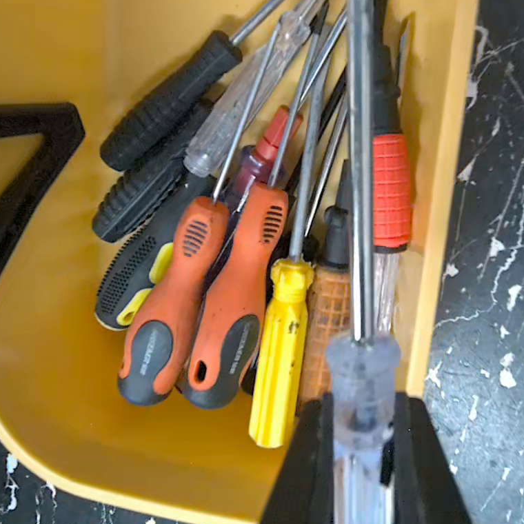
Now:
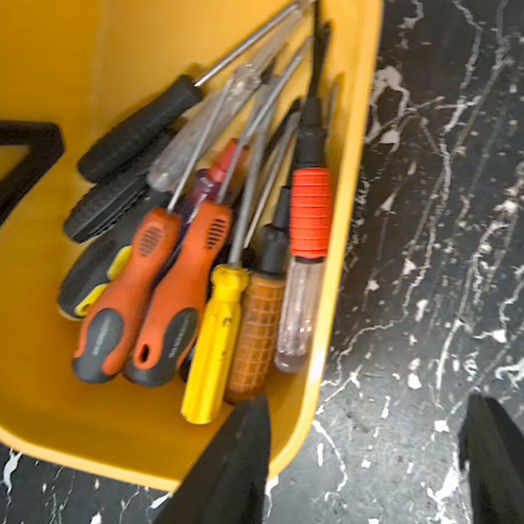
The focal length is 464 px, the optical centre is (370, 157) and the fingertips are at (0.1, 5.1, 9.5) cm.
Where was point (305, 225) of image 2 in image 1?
[383, 207]
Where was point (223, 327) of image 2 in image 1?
[290, 334]
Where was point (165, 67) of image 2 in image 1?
[193, 23]
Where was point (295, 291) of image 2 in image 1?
[371, 286]
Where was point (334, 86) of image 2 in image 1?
[402, 30]
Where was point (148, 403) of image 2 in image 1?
[209, 426]
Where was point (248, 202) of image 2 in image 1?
[306, 182]
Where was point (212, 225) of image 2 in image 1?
[267, 213]
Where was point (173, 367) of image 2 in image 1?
[235, 384]
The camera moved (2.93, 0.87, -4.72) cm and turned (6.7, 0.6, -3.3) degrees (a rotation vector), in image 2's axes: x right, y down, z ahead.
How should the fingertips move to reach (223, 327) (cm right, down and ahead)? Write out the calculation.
Match in image 1: (290, 334)
Lens distortion: small
With the camera's turn undone = (290, 334) rotated by (-6.7, -0.6, 3.3) degrees = (268, 394)
Disparity in y = 394 − 327 = 67 px
Pixels from centre = 394 − 157 = 237 px
Depth = (focal length × move down − pixels from centre × move ahead) ÷ disparity = (464 × 0.87 − 237 × (-4.72)) ÷ 67 = (403.68 − (-1118.64)) ÷ 67 = 1522.32 ÷ 67 = 22.7 cm
Right of the camera ≈ -7.2 cm
Down from the camera ≈ 7.7 cm
From the fingertips = (right, down, depth) − fingertips = (-7.2, 7.7, 22.7) − (0.1, 5.1, 9.5) = (-7.3, 2.6, 13.2) cm
Between the fingers? no
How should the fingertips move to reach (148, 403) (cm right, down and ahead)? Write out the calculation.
Match in image 1: (209, 426)
Lens distortion: small
With the camera's turn undone = (209, 426) rotated by (-6.7, -0.6, 3.3) degrees = (172, 494)
Disparity in y = 494 − 403 = 91 px
Pixels from centre = 494 − 157 = 337 px
Depth = (focal length × move down − pixels from centre × move ahead) ÷ disparity = (464 × 0.87 − 337 × (-4.72)) ÷ 91 = (403.68 − (-1590.64)) ÷ 91 = 1994.32 ÷ 91 = 21.9 cm
Right of the camera ≈ -10.5 cm
Down from the camera ≈ 10.8 cm
From the fingertips = (right, down, depth) − fingertips = (-10.5, 10.8, 21.9) − (0.1, 5.1, 9.5) = (-10.6, 5.7, 12.4) cm
Between the fingers? no
